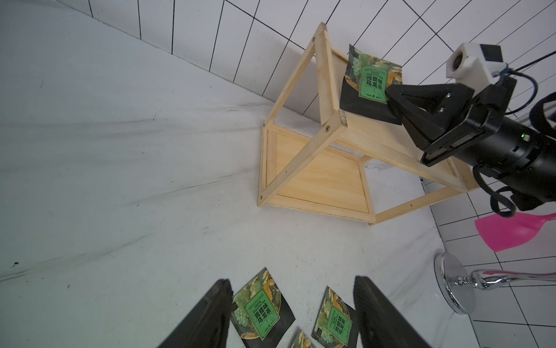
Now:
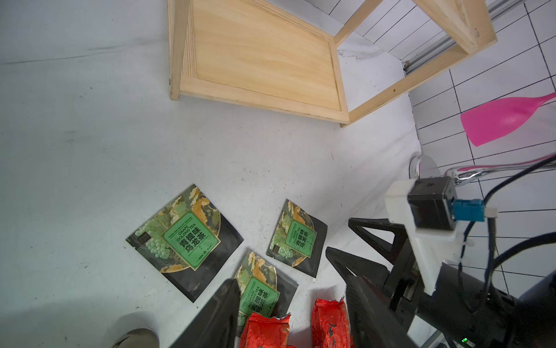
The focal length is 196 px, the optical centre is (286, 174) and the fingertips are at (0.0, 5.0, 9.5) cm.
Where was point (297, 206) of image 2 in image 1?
[335, 293]
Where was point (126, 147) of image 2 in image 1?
[231, 238]
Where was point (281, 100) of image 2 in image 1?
[326, 207]
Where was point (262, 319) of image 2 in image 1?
out of view
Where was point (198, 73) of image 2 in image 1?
[276, 191]
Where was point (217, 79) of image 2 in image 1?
[286, 194]
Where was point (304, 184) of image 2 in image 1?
[341, 274]
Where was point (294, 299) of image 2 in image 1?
out of view
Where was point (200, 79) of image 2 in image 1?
[277, 194]
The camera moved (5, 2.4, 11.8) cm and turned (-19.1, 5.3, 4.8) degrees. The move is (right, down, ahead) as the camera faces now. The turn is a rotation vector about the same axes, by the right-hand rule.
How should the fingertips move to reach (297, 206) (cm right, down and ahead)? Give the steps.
In image 1: (335, 293)
Lens distortion: small
With the camera's turn undone = (335, 293) rotated by (19.1, -5.3, -4.8) degrees = (317, 212)
Shift in x = 317 − 297 = 20 px
Pixels from centre = 317 − 286 = 31 px
Depth = (focal length × move right − pixels from centre × move ahead) / shift = (196 × 5 − 31 × 11.8) / 20 = (980 − 365.8) / 20 = 614.2 / 20 = 30.7 cm
Right of the camera ≈ 1.6 cm
Down from the camera ≈ 4.6 cm
Offset = (right, down, depth) − fingertips = (1.6, 4.6, 30.7) − (0.0, 5.0, 9.5) = (1.6, -0.4, 21.2) cm
Would the fingertips close on that exact spot? no
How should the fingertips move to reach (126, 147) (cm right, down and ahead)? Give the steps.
In image 1: (231, 238)
Lens distortion: small
With the camera's turn undone = (231, 238) rotated by (19.1, -5.3, -4.8) degrees = (217, 176)
Shift in x = 217 − 126 = 91 px
Pixels from centre = 217 − 286 = -69 px
Depth = (focal length × move right − pixels from centre × move ahead) / shift = (196 × 5 − (-69) × 11.8) / 91 = (980 − (-814.2)) / 91 = 1794.2 / 91 = 19.7 cm
Right of the camera ≈ -16.2 cm
Down from the camera ≈ -2.6 cm
Offset = (right, down, depth) − fingertips = (-16.2, -2.6, 19.7) − (0.0, 5.0, 9.5) = (-16.2, -7.6, 10.2) cm
Would the fingertips close on that exact spot? no
